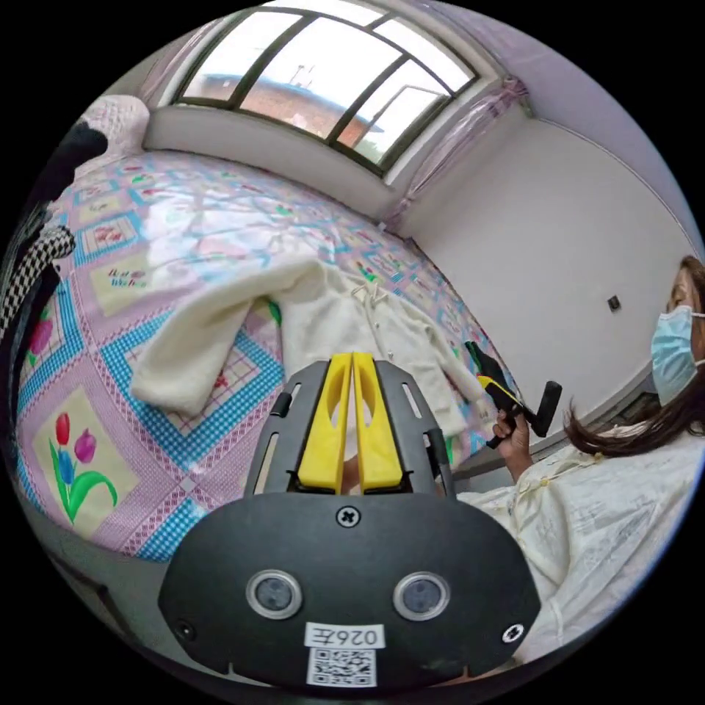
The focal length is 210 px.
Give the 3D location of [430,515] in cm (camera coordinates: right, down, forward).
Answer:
(2.1, 4.3, 4.6)

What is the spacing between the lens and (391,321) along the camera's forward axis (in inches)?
25.88

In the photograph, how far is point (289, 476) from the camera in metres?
0.06

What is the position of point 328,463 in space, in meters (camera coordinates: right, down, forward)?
(-0.009, 0.036, 0.067)

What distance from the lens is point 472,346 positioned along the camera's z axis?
102.9 cm

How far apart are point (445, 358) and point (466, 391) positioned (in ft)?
0.48

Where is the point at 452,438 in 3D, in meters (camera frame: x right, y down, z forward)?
(0.283, 0.230, 0.545)

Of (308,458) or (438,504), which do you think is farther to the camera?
(308,458)

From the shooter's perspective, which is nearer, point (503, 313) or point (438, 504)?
point (438, 504)

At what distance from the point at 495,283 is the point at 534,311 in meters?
0.37

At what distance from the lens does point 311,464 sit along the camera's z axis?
0.07m

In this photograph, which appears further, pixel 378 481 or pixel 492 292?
pixel 492 292

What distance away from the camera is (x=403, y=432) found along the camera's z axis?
0.08 m

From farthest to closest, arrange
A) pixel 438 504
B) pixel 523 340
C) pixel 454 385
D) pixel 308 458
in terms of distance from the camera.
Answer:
pixel 523 340, pixel 454 385, pixel 308 458, pixel 438 504

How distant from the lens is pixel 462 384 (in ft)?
2.23

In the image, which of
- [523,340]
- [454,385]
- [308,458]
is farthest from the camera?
[523,340]

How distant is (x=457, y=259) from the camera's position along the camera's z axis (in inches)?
61.24

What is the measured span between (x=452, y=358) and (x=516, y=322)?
96.9cm

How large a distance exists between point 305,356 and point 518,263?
5.328ft

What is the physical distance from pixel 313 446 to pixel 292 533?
0.03 metres

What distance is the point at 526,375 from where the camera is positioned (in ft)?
3.78

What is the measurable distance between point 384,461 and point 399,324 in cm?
63.2

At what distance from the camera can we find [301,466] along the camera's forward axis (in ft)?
0.22
